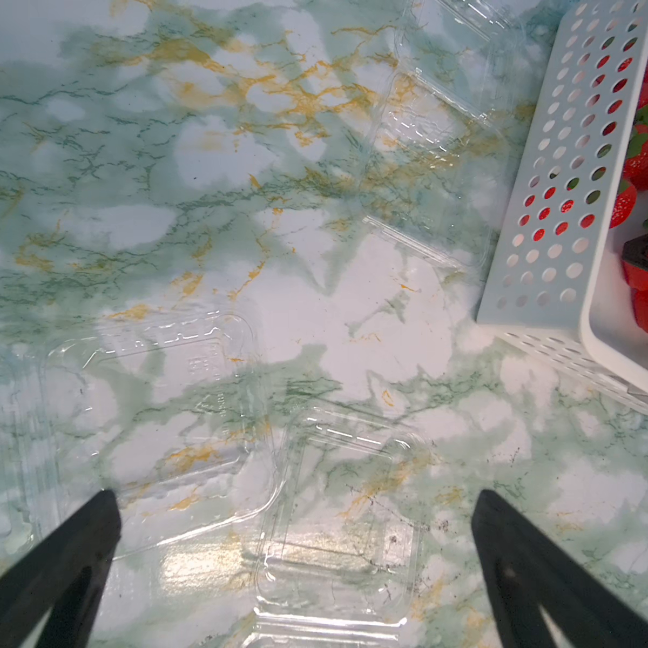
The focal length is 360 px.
Operator: Where is the white perforated basket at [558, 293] left-right relative to the gripper fingers, and how far in cm? Round it. Say it as you would aloud.
Robot: Right fifteen centimetres
Operator: How far ahead of your fingertips is the white perforated basket, counting only the way the gripper faces in cm? Round it. Say it as you would aloud.
Robot: Thirteen centimetres
